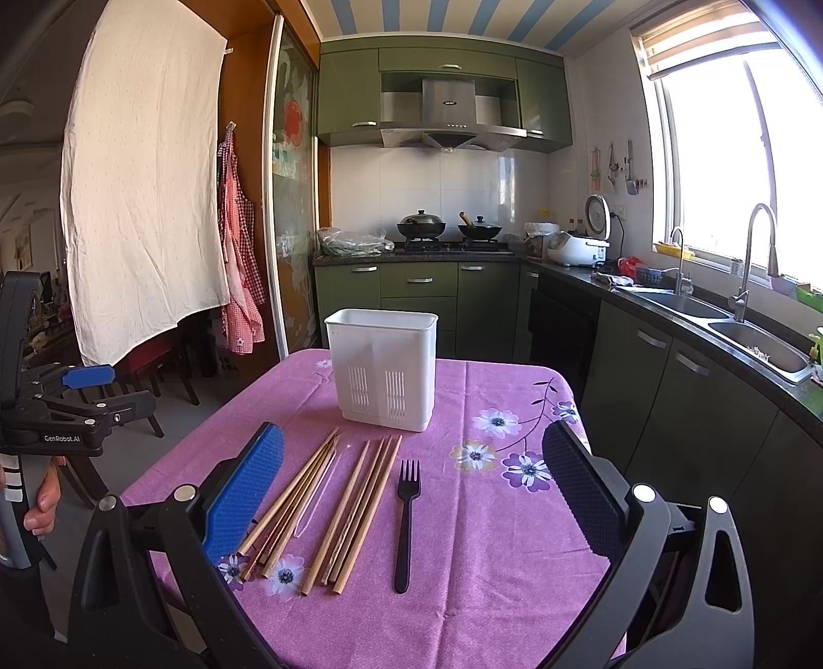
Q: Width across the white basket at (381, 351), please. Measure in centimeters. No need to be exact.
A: My estimate is 14 cm.
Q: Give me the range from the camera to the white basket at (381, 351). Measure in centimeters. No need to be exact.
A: Looks like 40 cm.
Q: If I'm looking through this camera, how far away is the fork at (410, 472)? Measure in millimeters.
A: About 362 mm.
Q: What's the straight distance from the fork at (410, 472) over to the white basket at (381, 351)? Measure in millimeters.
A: Roughly 155 mm.
